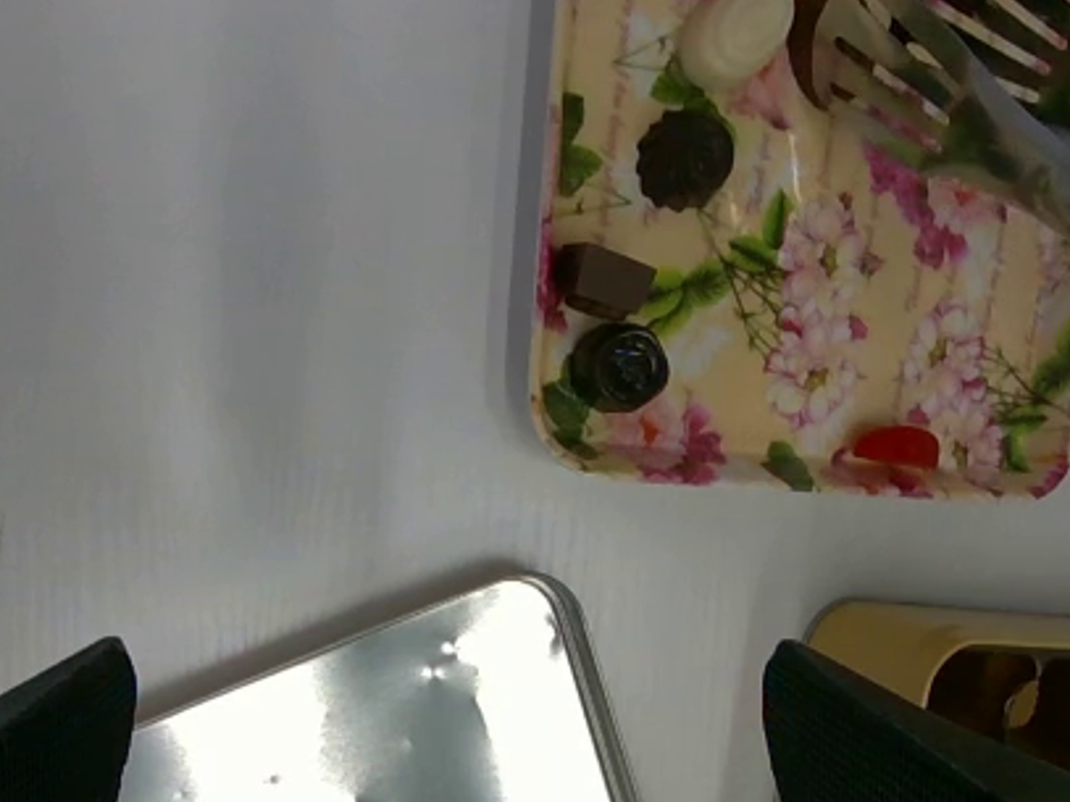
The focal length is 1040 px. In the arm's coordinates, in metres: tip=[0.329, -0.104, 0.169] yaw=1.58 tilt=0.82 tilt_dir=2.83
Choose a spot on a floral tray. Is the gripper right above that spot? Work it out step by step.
Floral tray: pixel (845, 295)
Going straight down, the gripper lands at: (279, 554)
Error right in the image ≈ 0.187 m
Error up in the image ≈ 0.079 m
Image right, in the arm's axes = (cos(yaw), sin(yaw)) = (cos(1.58), sin(1.58)) = (-0.009, 1.000)
Image up, in the arm's axes = (-sin(yaw), cos(yaw)) = (-1.000, -0.009)
Move = error right * image right + error up * image up = 0.187 * (-0.009, 1.000) + 0.079 * (-1.000, -0.009) = (-0.081, 0.186) m
New position = tip + move = (0.329, -0.104) + (-0.081, 0.186) = (0.248, 0.082) m
Length of the move = sqrt((-0.081)^2 + 0.186^2) = 0.203 m
Lined up (within 0.02 m)? 0.203 >= 0.02, so no
